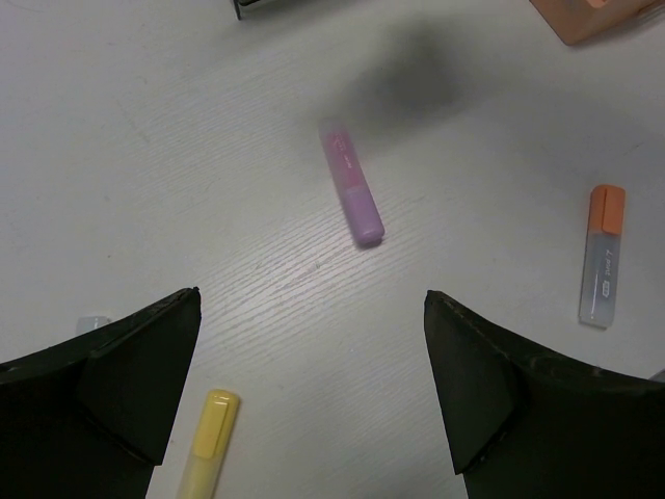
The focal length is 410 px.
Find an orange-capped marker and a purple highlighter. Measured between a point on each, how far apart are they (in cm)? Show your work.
Orange-capped marker: pixel (608, 198), depth ≈ 32.7 cm
Purple highlighter: pixel (364, 218), depth ≈ 32.3 cm
Difference in the image plane ≈ 20.0 cm
Depth difference = 32.7 - 32.3 = 0.4 cm
Distance = sqrt(difference in the image plane^2 + depth difference^2) = sqrt(20.0^2 + 0.4^2) = 20.0 cm
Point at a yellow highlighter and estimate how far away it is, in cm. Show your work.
Position in the image: (218, 416)
Edge pixels: (193, 442), (224, 451)
Size in pixels = sqrt((224 - 193)^2 + (451 - 442)^2) = 32 px
Physical size ≈ 2.2 cm
Distance from the camera = focal length * physical size / size in pixels = 410 * 2.2 / 32 = 28.2 cm
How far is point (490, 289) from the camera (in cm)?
32.4
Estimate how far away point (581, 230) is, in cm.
33.7
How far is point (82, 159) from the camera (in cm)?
35.7
